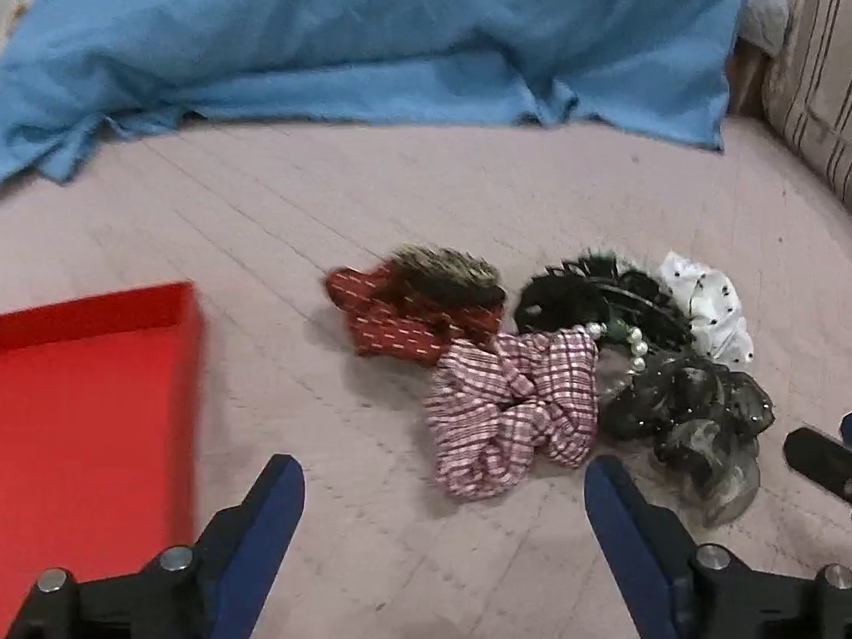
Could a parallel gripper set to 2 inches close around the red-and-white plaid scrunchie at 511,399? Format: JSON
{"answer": false}
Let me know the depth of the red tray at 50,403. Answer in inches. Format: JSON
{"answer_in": 8.0}
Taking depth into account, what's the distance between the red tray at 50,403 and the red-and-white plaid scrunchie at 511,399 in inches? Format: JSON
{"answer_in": 10.3}
